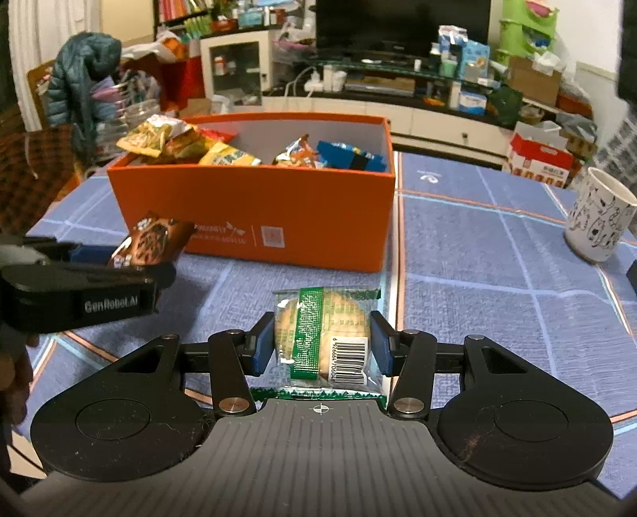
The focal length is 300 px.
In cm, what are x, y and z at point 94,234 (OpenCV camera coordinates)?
(-32.6, -2.0, 32.4)

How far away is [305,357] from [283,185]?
14.3 centimetres

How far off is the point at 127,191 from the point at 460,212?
398mm

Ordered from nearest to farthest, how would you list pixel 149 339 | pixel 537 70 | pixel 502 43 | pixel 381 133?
pixel 149 339, pixel 381 133, pixel 537 70, pixel 502 43

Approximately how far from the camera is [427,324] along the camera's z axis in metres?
0.233

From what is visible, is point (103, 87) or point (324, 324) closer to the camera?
point (324, 324)

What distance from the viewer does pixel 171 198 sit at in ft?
0.815

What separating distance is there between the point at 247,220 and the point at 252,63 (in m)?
1.678

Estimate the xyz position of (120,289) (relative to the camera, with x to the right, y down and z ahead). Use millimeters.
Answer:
(-100, 19, 118)

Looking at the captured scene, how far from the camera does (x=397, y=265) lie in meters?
0.288

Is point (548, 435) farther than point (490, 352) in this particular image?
No

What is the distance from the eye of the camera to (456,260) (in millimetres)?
293

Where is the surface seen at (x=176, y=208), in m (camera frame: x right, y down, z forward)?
(-0.143, -0.039, 0.256)

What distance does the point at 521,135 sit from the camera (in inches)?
45.08

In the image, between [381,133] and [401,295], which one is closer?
[401,295]

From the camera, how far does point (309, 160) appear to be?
314 mm

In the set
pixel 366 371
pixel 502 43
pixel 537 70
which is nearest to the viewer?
pixel 366 371

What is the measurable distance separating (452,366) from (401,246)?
233mm

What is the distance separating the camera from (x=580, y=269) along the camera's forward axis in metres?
0.281

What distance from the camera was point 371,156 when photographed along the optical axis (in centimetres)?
29.5

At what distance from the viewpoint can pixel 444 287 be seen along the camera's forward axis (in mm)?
265

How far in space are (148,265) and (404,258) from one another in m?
0.234

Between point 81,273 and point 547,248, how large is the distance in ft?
1.503
